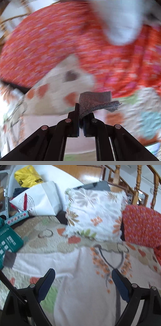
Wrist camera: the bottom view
- which is nearer, the floral pillow at (93, 213) or the quilted bedspread at (25, 281)
Reply in plain English.
- Comparing the floral pillow at (93, 213) with the quilted bedspread at (25, 281), the nearer to the camera is the quilted bedspread.
- Along the viewing direction, how far away is the spot at pixel (118, 281) in millimeters? Roughly is fine. Reply in plain English.
- The camera is separated from the spot at pixel (118, 281) by 81 millimeters.
- Estimate how far from the lens the white cardigan at (84, 299) is. Answer in millimeters. Roughly is fine. Reply in plain English.
- The distance between the lens and the white cardigan at (84, 299) is 221 millimeters.
- Is the camera closer to the orange-red flowered cushion at (146, 226) than to the spot at pixel (122, 304)? True or false?
- false
- How far from the camera would you say the white paper bag at (40, 201) is in millimeters? Roughly is fine. Reply in plain English.
- The white paper bag at (40, 201) has a depth from the camera of 484 millimeters.
- Could you estimate how far the spot at pixel (88, 206) is from the camera in millimeters? Roughly is fine. Reply in plain English.
- The picture puts the spot at pixel (88, 206) at a depth of 489 millimeters.
- How distant is the floral pillow at (93, 213) from the white cardigan at (84, 299) in millimeters? Roughly is fine. Reply in plain English.
- The segment joining the white cardigan at (84, 299) and the floral pillow at (93, 213) has a length of 493 millimeters.
- Report the depth value at the spot at pixel (91, 295). Answer in millimeters. Roughly is fine. Reply in plain English.
- The spot at pixel (91, 295) lies at roughly 238 millimeters from the camera.
